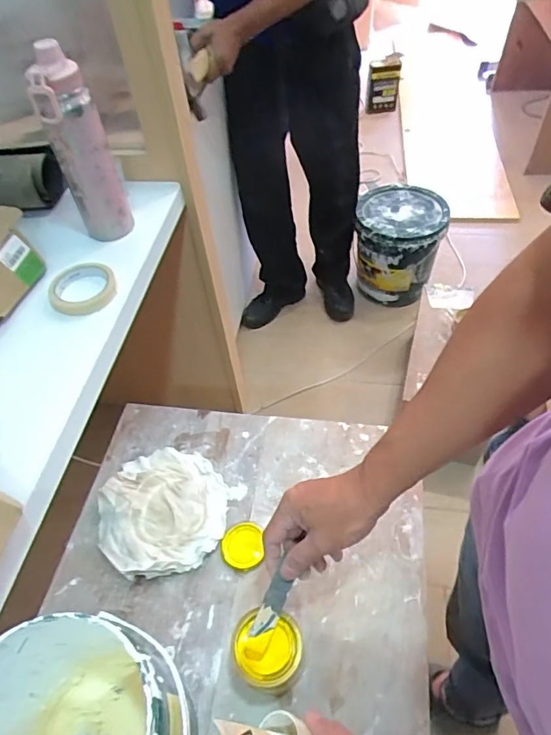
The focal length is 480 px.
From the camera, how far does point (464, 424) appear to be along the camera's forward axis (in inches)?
15.99

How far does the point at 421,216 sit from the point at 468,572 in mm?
1356

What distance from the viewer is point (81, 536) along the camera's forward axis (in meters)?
0.666

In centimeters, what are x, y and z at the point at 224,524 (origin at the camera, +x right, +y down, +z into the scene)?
(-6.9, 21.0, 64.7)

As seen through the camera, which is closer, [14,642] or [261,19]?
[14,642]

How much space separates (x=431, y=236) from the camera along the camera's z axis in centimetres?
159.2

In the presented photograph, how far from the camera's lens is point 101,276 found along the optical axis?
28.84 inches

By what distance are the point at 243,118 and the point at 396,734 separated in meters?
1.252

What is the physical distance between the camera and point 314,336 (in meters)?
1.754

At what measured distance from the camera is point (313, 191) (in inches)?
60.63

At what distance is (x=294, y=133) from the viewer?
138.5cm

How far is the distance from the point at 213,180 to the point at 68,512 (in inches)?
36.20

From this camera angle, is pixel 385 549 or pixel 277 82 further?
pixel 277 82

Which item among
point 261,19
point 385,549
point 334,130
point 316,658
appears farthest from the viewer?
point 334,130

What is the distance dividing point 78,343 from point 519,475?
24.42 inches

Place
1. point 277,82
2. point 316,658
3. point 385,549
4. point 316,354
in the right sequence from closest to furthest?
point 316,658, point 385,549, point 277,82, point 316,354

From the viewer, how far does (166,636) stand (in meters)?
0.580

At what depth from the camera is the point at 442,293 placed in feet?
4.898

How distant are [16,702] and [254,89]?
1.228 m

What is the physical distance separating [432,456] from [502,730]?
92.2cm

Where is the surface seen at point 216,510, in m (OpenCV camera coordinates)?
(-0.081, 0.196, 0.664)

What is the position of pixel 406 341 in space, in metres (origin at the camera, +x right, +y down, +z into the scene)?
(0.460, -0.091, 1.696)

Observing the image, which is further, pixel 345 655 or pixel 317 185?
pixel 317 185
